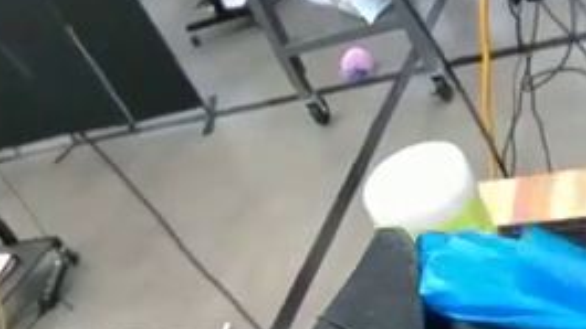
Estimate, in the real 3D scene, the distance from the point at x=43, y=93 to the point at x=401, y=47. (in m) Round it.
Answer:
2.0 meters
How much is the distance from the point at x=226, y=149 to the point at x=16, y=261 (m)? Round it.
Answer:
1.0 meters
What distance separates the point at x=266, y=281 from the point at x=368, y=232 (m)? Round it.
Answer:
0.4 meters
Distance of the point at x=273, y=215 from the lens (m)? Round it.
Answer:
2.7 meters
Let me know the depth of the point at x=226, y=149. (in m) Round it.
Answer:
3.4 meters
